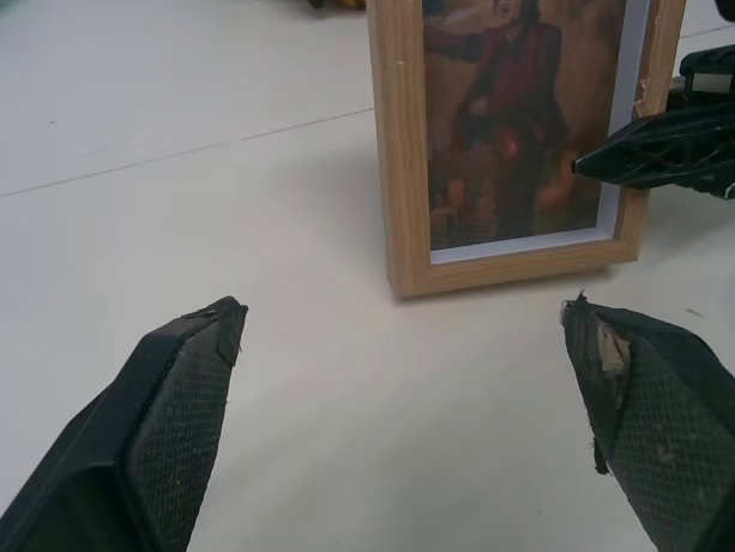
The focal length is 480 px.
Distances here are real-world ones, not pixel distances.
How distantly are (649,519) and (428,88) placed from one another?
6.37 inches

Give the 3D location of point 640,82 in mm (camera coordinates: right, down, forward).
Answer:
(112, -80, 192)

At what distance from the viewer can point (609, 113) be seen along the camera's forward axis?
0.203 meters

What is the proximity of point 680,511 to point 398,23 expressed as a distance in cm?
16.6

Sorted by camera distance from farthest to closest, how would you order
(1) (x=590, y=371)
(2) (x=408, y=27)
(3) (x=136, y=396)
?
(2) (x=408, y=27), (1) (x=590, y=371), (3) (x=136, y=396)

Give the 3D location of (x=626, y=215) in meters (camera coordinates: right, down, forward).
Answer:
(0.120, -0.028, 0.218)

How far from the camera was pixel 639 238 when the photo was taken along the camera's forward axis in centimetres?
22.5

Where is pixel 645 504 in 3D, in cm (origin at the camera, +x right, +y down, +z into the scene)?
(4.4, 3.6, 7.4)

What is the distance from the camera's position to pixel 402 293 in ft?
0.723

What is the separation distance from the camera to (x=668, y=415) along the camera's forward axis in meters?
0.068

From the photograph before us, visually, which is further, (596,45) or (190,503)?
(596,45)

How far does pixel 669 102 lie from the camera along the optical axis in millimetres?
203

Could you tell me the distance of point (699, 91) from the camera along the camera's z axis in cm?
20.0

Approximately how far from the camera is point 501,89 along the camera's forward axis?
194mm

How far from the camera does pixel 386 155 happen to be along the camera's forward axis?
198 mm

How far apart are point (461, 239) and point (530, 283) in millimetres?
47

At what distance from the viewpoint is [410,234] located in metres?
0.209

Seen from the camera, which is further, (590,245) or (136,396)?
(590,245)

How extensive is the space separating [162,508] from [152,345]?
0.024 metres

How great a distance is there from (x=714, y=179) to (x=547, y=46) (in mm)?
89

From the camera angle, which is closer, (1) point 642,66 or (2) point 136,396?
(2) point 136,396

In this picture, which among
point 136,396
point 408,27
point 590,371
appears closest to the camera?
point 136,396

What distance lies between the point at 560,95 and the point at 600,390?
15.3 cm
